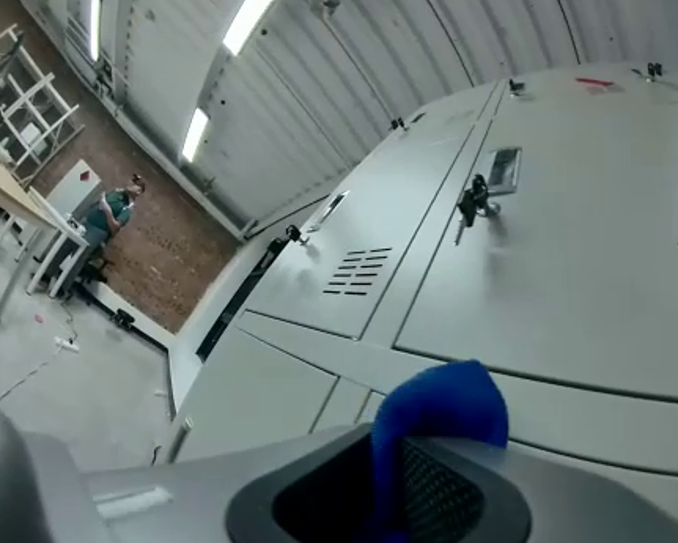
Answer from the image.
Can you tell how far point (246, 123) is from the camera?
261.2cm
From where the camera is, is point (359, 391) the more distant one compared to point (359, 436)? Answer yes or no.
yes
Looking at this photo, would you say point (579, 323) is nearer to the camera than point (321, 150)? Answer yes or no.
yes
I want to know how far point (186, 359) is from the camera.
294.9cm
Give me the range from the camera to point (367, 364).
15.2cm
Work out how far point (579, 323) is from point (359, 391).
13.5cm
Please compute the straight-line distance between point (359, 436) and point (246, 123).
329.3cm
